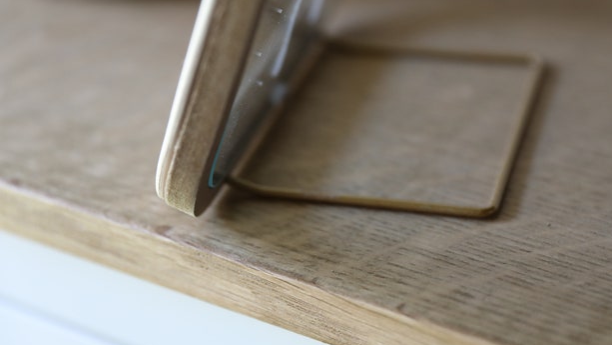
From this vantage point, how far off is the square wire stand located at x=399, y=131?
11.3 inches
